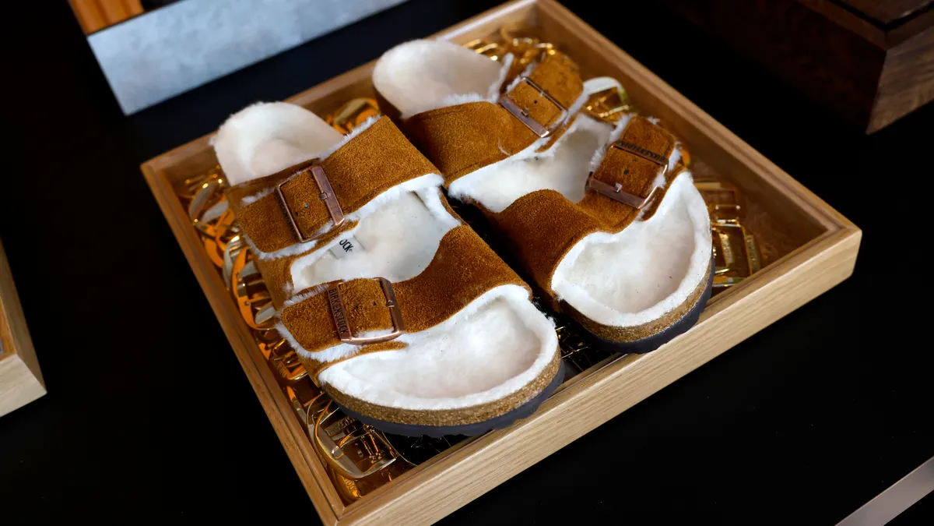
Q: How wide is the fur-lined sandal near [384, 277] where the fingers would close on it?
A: About 9.8 cm
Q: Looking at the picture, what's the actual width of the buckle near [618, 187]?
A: About 3.3 cm
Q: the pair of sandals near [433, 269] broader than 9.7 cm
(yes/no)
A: Yes
